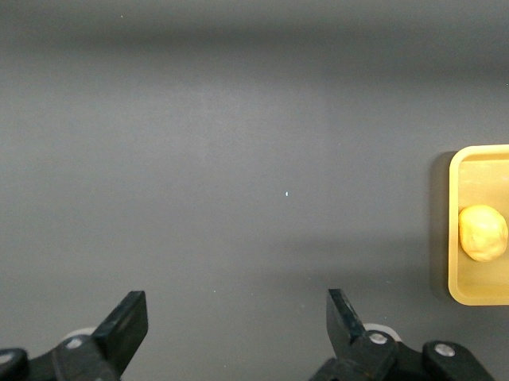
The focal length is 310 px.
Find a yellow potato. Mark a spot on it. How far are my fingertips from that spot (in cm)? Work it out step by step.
Where the fingertips would meet: pixel (237, 310), depth ≈ 16.4 cm
Yellow potato: pixel (483, 226), depth ≈ 47.3 cm
Forward = object depth - fingertip depth = 47.3 - 16.4 = 30.9 cm
Right of the fingertips ≈ 36.1 cm
Down from the fingertips ≈ -1.1 cm
Total distance = √(forward² + right² + down²) = √(30.9² + 36.1² + (-1.1)²) = 47.5 cm
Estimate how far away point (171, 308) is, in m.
0.56
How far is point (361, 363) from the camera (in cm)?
9.1
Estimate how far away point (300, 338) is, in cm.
55.3
